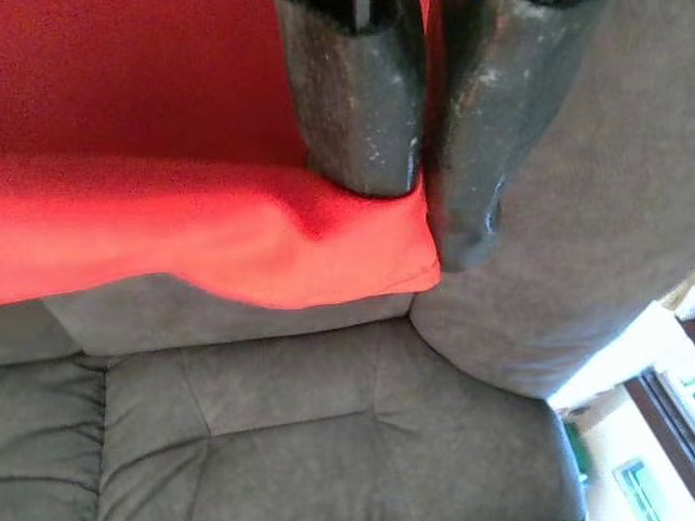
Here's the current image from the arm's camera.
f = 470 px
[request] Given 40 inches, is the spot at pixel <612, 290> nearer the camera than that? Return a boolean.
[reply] true
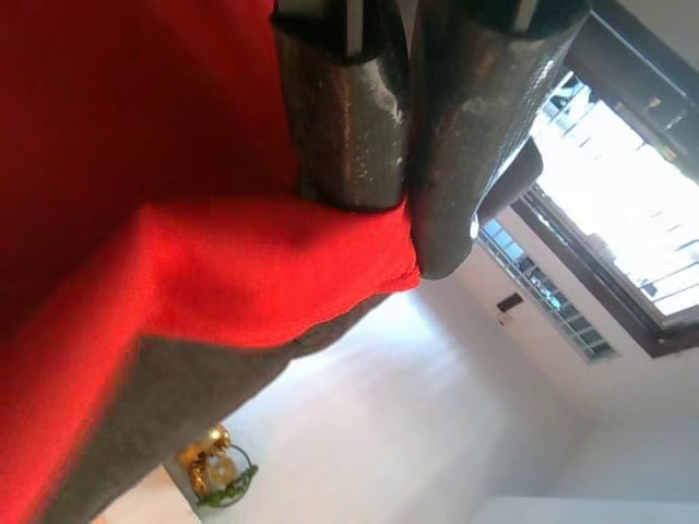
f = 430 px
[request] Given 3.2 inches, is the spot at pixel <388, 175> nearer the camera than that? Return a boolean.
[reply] true
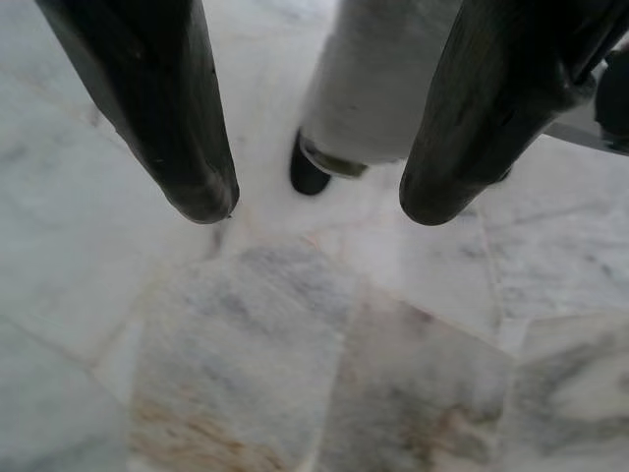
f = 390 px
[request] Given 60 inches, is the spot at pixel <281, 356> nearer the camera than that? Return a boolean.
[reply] true
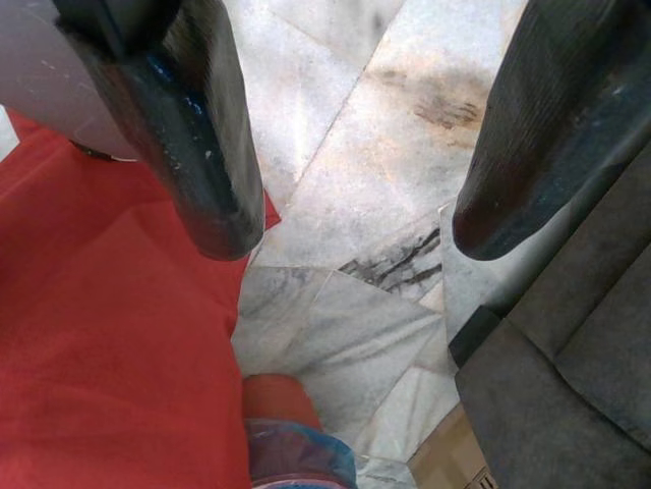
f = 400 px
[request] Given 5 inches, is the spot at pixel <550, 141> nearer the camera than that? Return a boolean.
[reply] true
